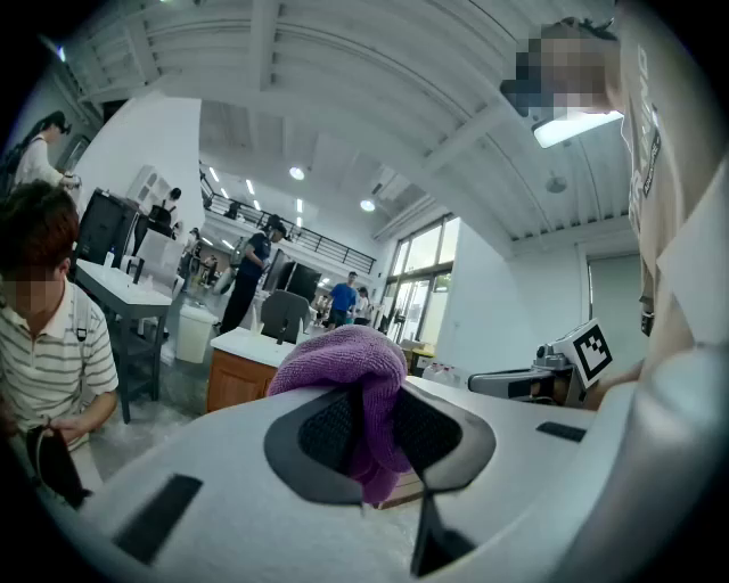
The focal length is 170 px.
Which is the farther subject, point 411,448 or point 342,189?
point 342,189

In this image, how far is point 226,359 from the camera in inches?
25.50

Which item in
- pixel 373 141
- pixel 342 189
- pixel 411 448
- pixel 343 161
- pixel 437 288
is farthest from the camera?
pixel 342 189

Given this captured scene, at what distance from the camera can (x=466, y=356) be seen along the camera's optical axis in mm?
2548

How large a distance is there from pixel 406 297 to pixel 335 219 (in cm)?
447.7

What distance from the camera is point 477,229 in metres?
2.07

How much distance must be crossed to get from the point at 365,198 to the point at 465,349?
6278 millimetres

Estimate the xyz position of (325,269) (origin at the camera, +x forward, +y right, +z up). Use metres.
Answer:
(6.753, -1.798, 0.865)

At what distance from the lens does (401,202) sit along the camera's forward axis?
577.0 cm

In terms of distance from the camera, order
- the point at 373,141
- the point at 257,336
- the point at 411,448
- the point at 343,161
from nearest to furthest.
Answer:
the point at 411,448
the point at 257,336
the point at 373,141
the point at 343,161

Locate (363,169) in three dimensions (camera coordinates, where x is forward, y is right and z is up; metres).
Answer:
(5.152, -0.210, 4.150)

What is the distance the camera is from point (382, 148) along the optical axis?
1.43 meters

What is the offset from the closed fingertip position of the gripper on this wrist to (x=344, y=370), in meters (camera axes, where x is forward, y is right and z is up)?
(-0.028, -0.021, 0.013)

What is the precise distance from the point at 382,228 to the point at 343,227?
1.66 m

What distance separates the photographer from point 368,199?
6.29 metres

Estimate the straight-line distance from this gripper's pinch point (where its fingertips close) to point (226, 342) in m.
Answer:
0.94

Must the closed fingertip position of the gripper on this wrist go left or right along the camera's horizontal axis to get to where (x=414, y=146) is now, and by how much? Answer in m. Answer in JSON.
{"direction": "right", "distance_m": 0.457}

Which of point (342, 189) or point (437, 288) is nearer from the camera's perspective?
point (437, 288)

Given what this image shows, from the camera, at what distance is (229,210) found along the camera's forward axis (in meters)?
5.57

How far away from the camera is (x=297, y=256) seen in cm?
631.5

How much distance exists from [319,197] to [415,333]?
6.26 metres

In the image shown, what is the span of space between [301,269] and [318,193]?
5.79 meters

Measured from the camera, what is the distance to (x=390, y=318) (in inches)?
216.65

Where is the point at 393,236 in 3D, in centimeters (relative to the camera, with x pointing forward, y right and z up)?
(706.7, 99.2, 231.3)

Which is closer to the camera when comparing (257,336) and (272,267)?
(257,336)

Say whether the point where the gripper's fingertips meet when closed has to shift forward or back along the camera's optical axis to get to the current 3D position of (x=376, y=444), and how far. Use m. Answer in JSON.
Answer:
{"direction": "back", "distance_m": 0.026}

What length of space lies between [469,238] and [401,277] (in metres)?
2.78
